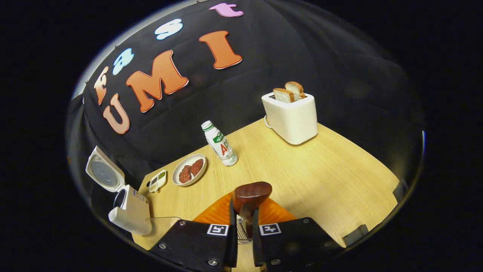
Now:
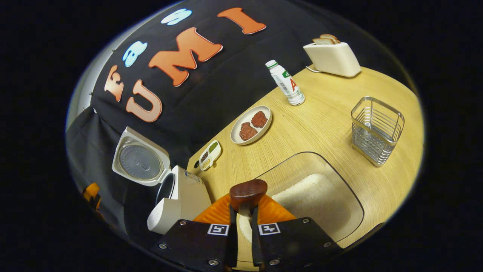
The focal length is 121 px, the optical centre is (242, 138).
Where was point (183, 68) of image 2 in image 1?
[150, 96]
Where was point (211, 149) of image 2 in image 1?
[160, 176]
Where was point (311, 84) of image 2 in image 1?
[253, 143]
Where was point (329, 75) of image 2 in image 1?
[276, 136]
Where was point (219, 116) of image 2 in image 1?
[174, 147]
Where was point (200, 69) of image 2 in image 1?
[164, 101]
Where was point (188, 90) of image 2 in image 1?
[151, 117]
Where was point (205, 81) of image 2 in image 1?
[166, 113]
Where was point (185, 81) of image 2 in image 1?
[150, 109]
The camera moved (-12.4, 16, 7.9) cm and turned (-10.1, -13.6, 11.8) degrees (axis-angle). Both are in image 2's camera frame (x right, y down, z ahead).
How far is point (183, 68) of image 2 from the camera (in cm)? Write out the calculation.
Same point in image 1: (150, 96)
Lens distortion: too large to triangulate
Depth by eye ≈ 48.4 cm
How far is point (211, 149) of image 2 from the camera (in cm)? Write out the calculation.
Same point in image 1: (160, 176)
Lens distortion: too large to triangulate
Depth by eye ≈ 61.9 cm
